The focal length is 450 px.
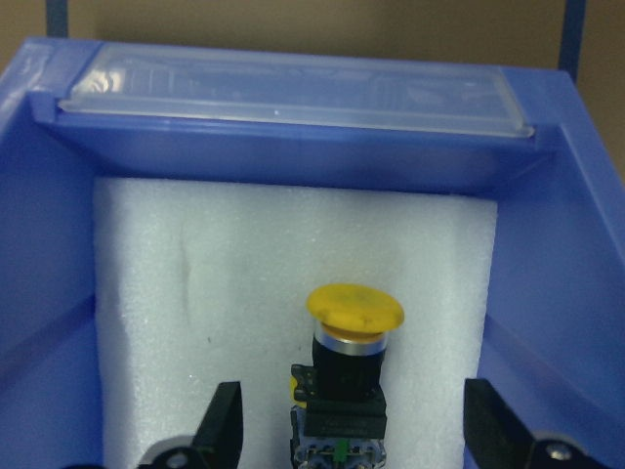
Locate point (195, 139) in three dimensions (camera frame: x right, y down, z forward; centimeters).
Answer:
(-4.1, -3.4, 15.7)

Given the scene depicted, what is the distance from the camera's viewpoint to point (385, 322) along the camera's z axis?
16.7cm

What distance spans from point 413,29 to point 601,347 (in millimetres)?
155

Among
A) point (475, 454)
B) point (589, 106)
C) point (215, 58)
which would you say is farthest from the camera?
point (589, 106)

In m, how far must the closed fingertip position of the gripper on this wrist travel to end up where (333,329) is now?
0.03

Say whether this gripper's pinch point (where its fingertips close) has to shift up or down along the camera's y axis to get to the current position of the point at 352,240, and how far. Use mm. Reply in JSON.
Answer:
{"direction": "up", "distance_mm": 55}

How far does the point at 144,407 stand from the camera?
203mm

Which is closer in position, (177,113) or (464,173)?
(177,113)

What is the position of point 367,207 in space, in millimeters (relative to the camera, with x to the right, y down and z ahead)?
(23, -12, 195)

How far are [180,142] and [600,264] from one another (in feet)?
0.46

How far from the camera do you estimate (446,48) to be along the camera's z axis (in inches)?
8.33

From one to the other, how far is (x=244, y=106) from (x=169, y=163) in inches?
1.80

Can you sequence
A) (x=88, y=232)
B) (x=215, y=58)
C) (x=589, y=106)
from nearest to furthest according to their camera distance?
(x=215, y=58), (x=88, y=232), (x=589, y=106)

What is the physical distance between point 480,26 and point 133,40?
16.0 cm

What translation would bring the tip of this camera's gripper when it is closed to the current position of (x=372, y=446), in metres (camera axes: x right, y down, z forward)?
(0.010, 0.026, 0.021)

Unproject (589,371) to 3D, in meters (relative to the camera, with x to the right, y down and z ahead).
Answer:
(0.081, 0.040, 0.133)

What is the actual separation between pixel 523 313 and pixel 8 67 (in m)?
0.20

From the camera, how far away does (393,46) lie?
21.1 centimetres

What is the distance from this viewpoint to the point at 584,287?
13.7cm

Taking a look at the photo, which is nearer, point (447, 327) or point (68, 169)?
point (68, 169)

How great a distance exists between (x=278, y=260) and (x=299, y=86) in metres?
0.07

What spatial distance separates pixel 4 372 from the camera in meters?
0.14

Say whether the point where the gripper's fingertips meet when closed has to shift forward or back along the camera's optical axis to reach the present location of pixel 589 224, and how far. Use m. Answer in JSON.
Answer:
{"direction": "back", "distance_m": 0.025}

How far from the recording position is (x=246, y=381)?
0.670 ft

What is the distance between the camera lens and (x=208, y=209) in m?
0.19

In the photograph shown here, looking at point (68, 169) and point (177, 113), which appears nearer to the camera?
point (177, 113)

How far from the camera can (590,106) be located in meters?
0.22
